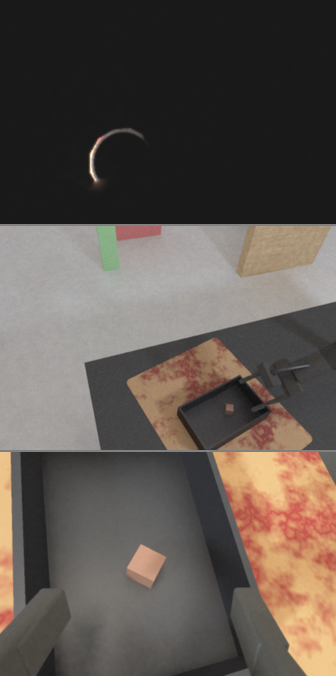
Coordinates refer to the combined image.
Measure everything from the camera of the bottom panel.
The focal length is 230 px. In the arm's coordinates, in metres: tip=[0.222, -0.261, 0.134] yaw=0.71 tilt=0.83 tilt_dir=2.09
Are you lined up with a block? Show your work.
Block: pixel (145, 566)
Going straight down, the gripper lands at: (139, 619)
Offset right in the image ≈ 0.001 m
Offset up in the image ≈ 0.033 m
Image right, in the arm's axes = (cos(yaw), sin(yaw)) = (cos(0.71), sin(0.71)) = (0.758, 0.652)
Image up, in the arm's axes = (-sin(yaw), cos(yaw)) = (-0.652, 0.758)
Move = offset right × image right + offset up × image up = 0.001 × (0.758, 0.652) + 0.033 × (-0.652, 0.758) = (-0.021, 0.026) m
Target = tip + move = (0.222, -0.261) + (-0.021, 0.026) = (0.201, -0.235) m
Distance to move = √((-0.021)² + 0.026²) = 0.033 m
Lined up (within 0.02 m)? 0.033 ≥ 0.02, so no
